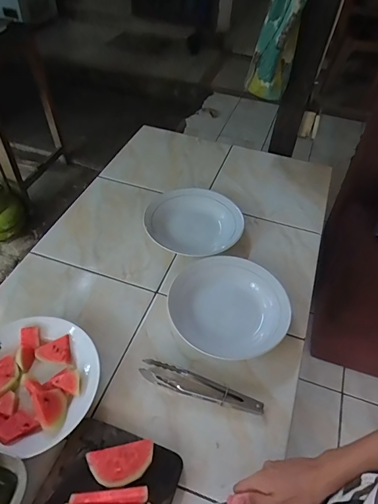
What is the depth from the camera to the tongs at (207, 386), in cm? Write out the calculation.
Edge pixels: (140, 368), (263, 409)
Real size across the view ≈ 21.3 cm
Size in pixels = sqrt((263 - 140)^2 + (409 - 368)^2) = 130 px
Focal length ≈ 370 px
Depth = focal length * real size / size in pixels = 370 * 21.3 / 130 = 60.6 cm
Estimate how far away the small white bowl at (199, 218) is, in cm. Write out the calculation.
Edge pixels: (143, 222), (244, 222)
Real size across the view ≈ 23.1 cm
Size in pixels = 244 - 143 = 101 px
Depth = focal length * real size / size in pixels = 370 * 23.1 / 101 = 84.6 cm
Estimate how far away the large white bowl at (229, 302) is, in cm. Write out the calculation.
Edge pixels: (167, 308), (291, 308)
Real size across the view ≈ 23.7 cm
Size in pixels = 291 - 167 = 124 px
Depth = focal length * real size / size in pixels = 370 * 23.7 / 124 = 70.7 cm
